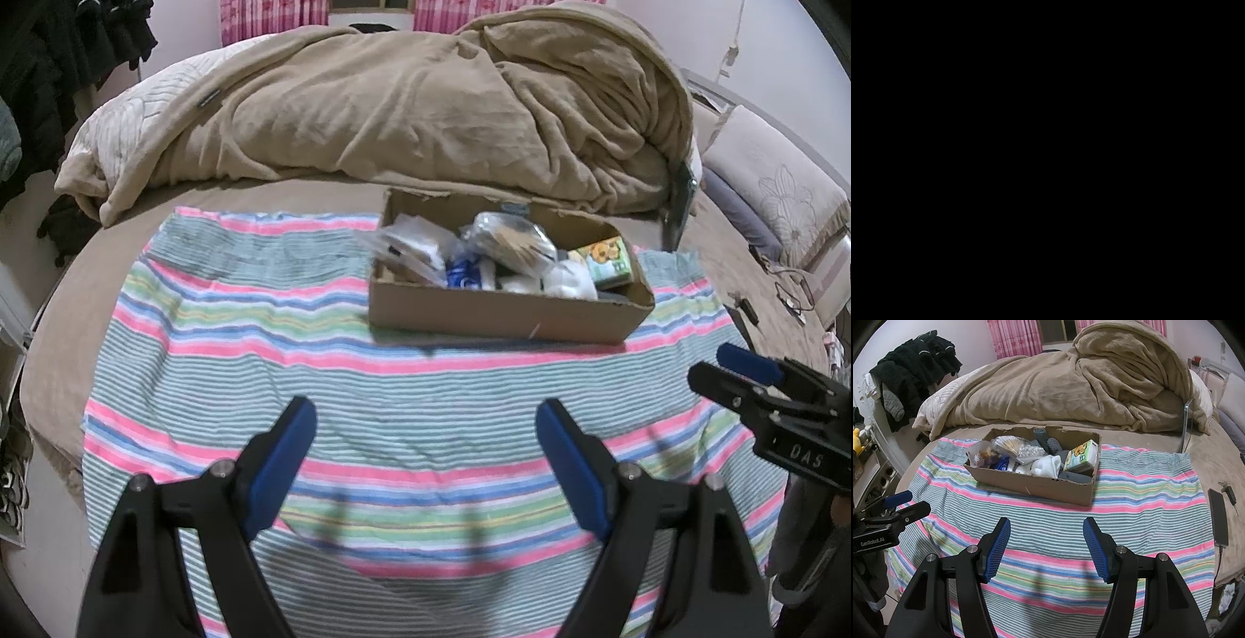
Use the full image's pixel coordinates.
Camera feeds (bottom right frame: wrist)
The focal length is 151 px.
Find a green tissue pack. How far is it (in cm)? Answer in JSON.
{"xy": [1081, 459], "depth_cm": 23.3}
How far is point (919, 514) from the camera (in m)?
0.126
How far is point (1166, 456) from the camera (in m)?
0.278
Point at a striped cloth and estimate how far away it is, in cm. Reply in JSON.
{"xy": [1135, 506], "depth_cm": 22.6}
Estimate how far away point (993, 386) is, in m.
0.486
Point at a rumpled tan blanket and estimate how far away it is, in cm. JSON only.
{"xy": [1073, 383], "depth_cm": 39.6}
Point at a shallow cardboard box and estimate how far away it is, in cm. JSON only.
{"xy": [1049, 488], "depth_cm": 23.7}
